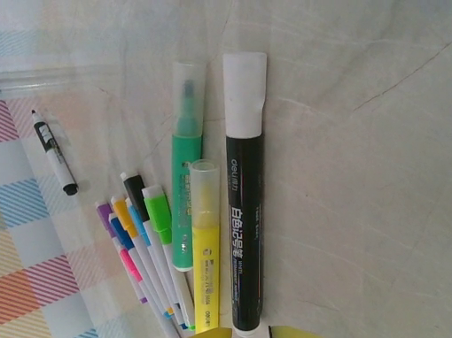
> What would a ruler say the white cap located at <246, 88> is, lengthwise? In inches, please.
roughly 1.3 inches
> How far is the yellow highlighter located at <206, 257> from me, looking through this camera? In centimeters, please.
roughly 20.0 centimeters
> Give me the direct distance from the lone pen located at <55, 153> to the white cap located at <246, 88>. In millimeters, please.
roughly 381 millimeters
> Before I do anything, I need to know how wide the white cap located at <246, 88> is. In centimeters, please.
roughly 1.6 centimeters
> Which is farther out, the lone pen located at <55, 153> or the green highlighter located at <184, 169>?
the lone pen
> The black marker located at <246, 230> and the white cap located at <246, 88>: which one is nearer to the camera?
the white cap
